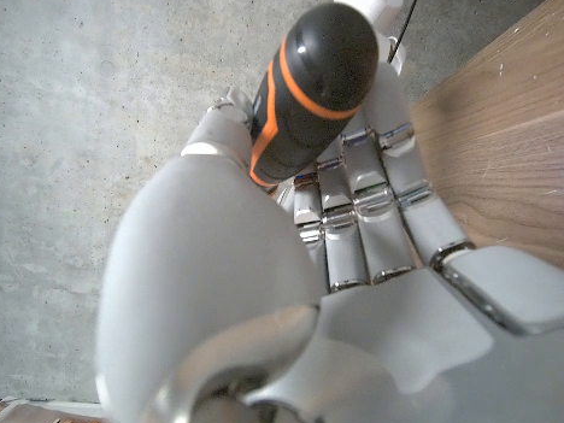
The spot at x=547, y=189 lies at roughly 22 cm from the camera.
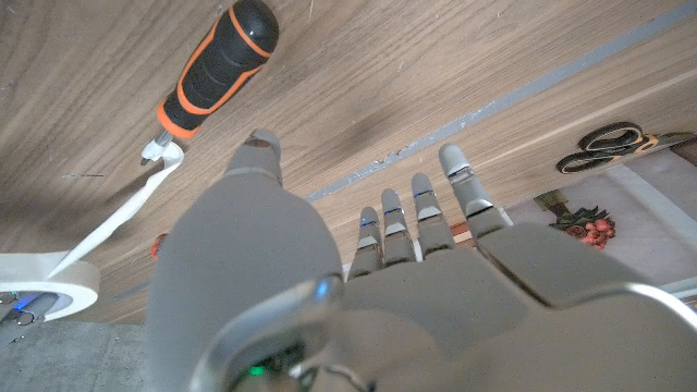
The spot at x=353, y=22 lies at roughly 18 cm from the camera.
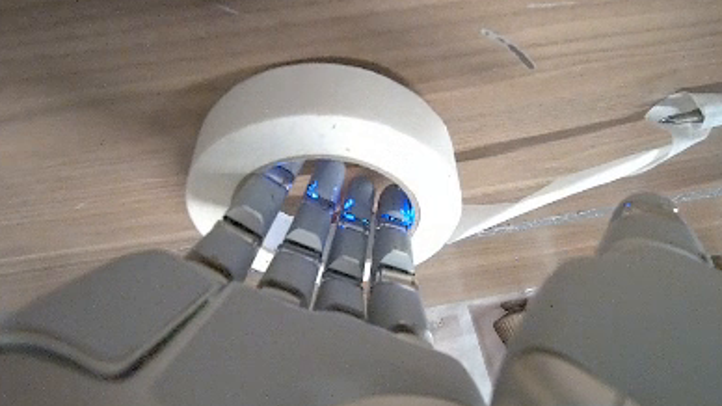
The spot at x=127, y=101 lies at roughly 15 cm from the camera.
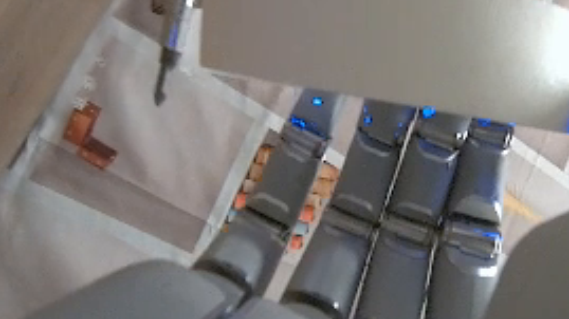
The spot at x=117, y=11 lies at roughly 63 cm from the camera.
